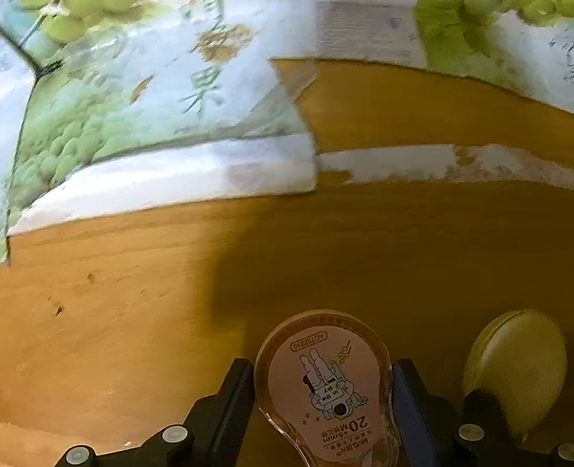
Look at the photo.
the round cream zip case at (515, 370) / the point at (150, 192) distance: 16.1cm
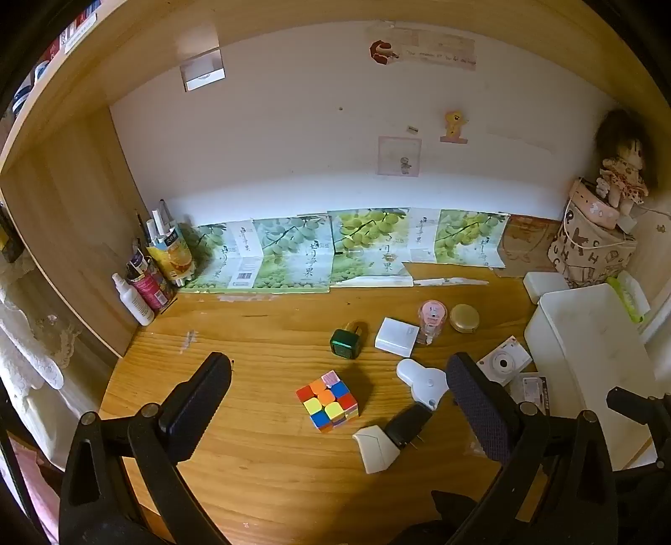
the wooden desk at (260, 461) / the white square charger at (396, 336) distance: 25.7cm
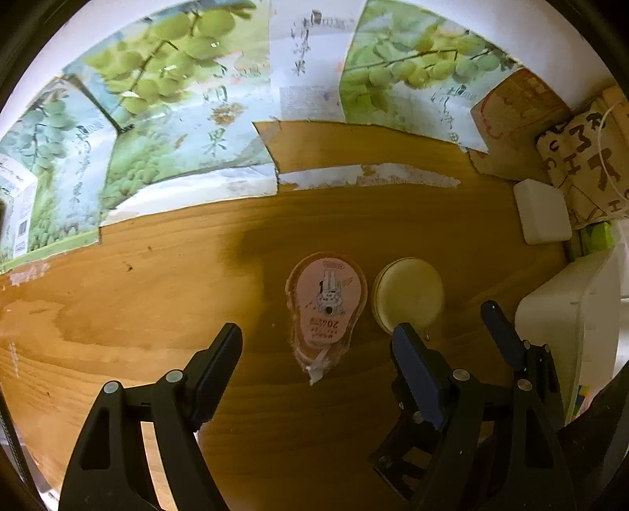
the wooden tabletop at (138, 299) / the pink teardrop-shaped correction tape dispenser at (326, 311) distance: 13.2cm
